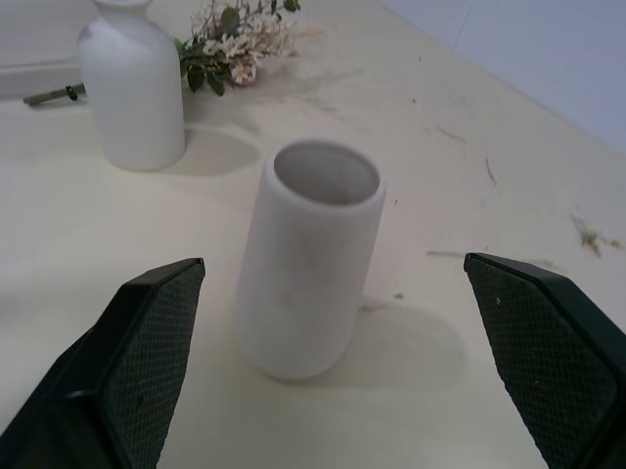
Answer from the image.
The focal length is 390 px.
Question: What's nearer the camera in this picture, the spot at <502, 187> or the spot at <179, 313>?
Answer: The spot at <179, 313>, by the look of it.

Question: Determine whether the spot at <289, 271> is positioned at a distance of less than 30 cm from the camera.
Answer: yes

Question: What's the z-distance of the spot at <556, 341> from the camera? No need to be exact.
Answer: Approximately 7 cm.

